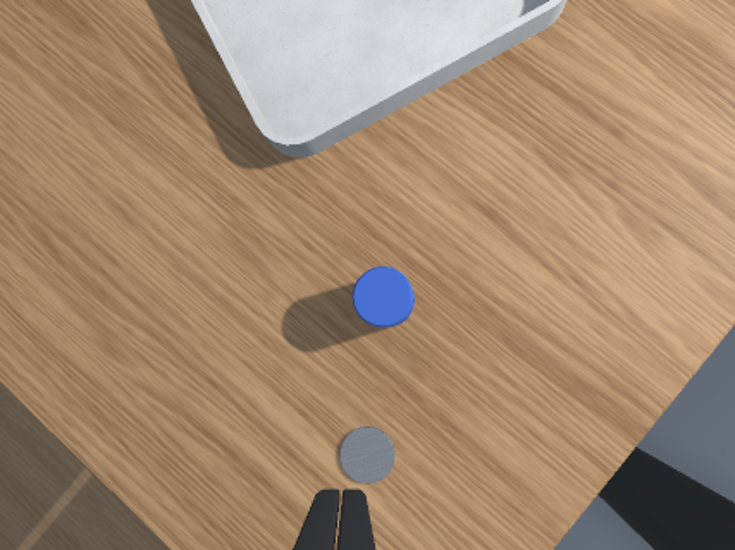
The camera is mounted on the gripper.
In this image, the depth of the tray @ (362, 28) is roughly 24.4 cm.
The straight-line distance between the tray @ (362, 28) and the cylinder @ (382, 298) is 14.3 cm.
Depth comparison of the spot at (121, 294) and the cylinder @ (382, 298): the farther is the spot at (121, 294).
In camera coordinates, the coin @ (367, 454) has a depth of 22.1 cm.
